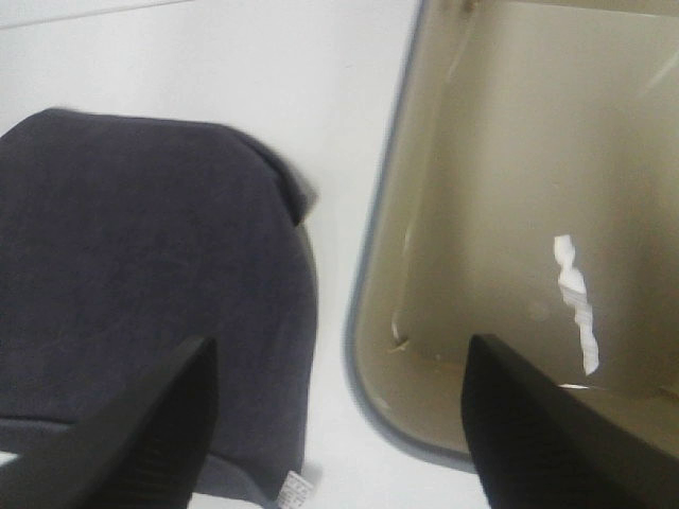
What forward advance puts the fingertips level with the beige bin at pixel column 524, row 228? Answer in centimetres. 29.8 cm
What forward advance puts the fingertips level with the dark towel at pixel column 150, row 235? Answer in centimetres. 34.7 cm
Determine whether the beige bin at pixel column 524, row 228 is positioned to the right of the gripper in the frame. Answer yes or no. yes
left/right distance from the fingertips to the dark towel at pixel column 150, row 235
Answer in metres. 0.162 m to the left
